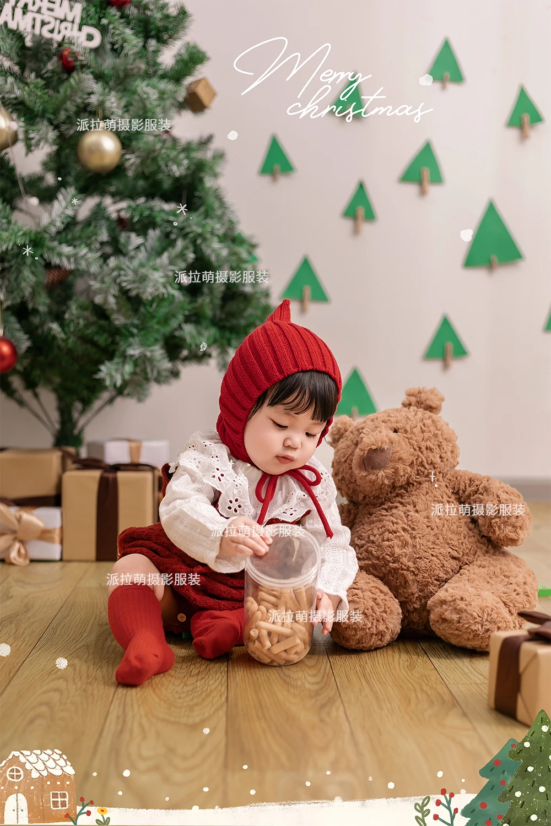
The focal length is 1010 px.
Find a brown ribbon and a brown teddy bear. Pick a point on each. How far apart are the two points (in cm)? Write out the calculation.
Brown ribbon: at (108, 504), depth ~ 163.4 cm
Brown teddy bear: at (423, 533), depth ~ 135.3 cm
Difference across the image ~ 46.7 cm
Depth difference = 163.4 - 135.3 = 28.1 cm
Distance = sqrt(difference across the image**2 + depth difference**2) = sqrt(46.7**2 + 28.1**2) = 54.5 cm
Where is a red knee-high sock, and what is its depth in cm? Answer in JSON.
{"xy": [139, 634], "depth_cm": 120.7}
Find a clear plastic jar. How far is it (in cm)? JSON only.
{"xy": [281, 597], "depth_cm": 121.5}
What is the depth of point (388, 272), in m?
1.696
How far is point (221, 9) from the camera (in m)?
1.329
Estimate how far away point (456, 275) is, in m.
1.667
